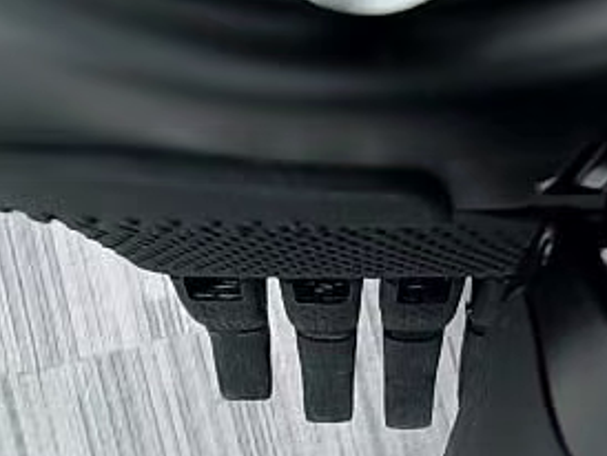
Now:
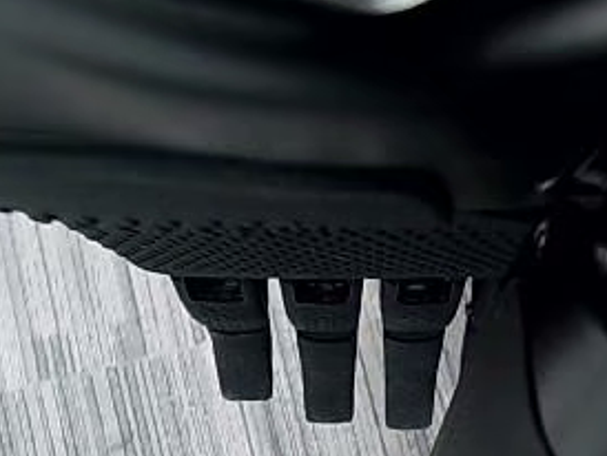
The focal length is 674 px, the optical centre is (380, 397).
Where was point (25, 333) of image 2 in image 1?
[137, 295]
